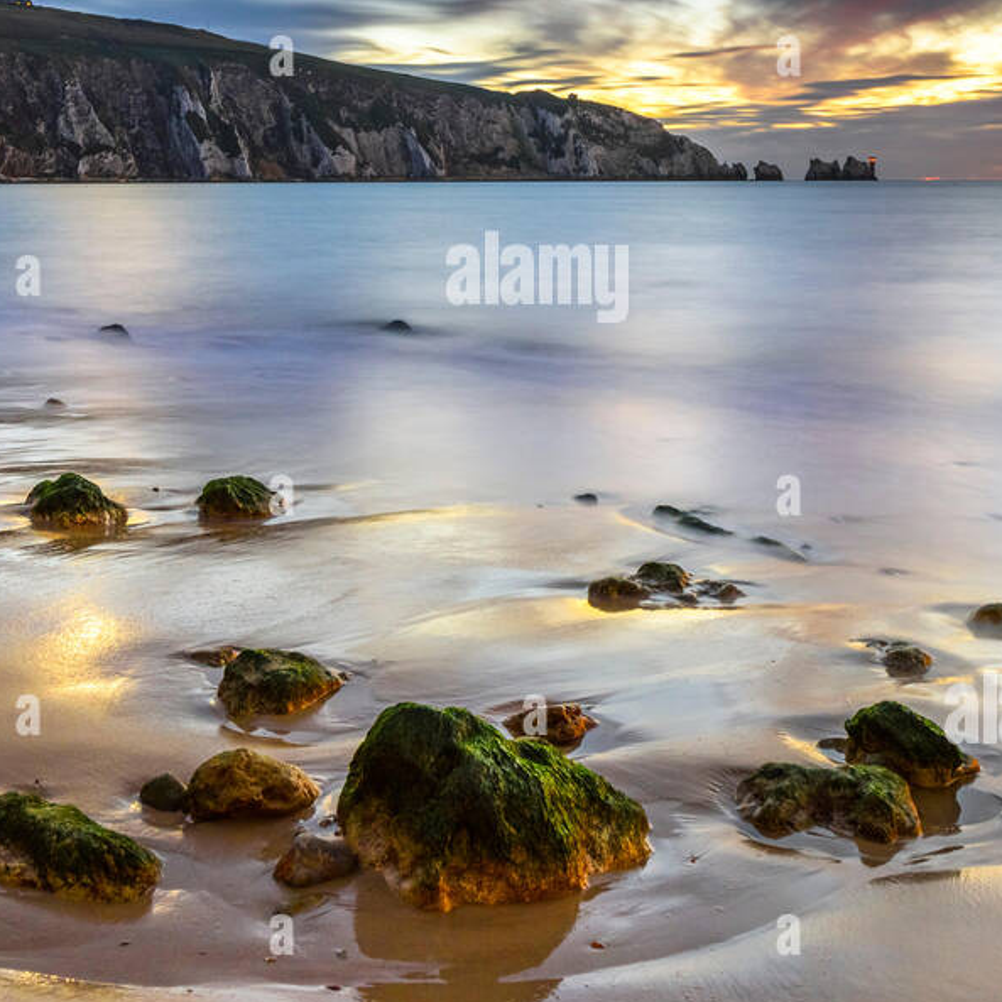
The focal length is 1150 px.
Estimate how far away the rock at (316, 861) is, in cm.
375.6
